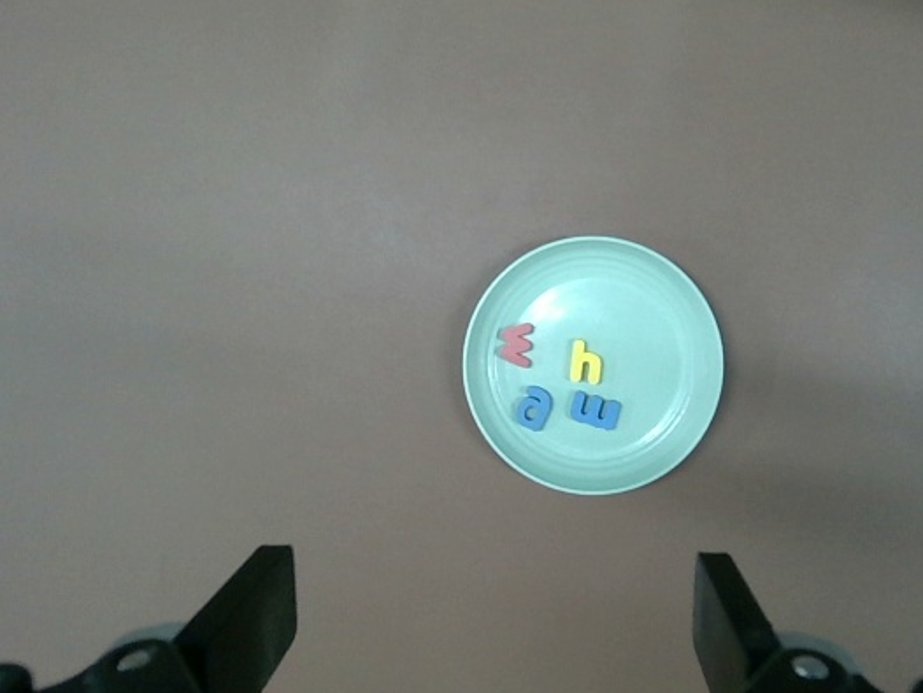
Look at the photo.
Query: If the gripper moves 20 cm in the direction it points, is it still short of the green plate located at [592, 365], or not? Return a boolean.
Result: true
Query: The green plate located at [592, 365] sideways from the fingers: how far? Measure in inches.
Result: Close to 2.0 in to the right.
